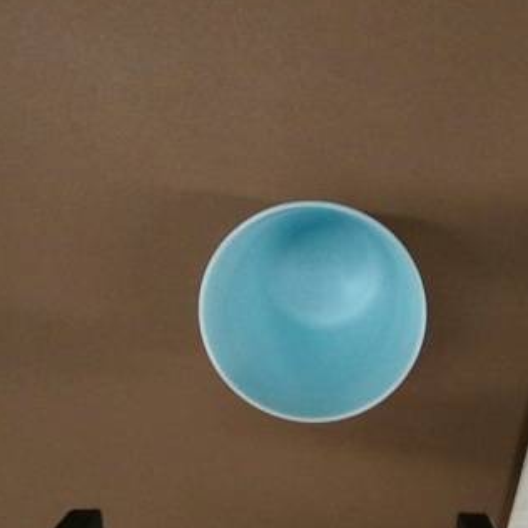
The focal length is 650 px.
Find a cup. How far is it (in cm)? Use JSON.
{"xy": [311, 294], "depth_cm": 30.2}
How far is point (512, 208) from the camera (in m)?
0.289
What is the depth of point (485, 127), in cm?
28.2
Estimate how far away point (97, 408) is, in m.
0.320
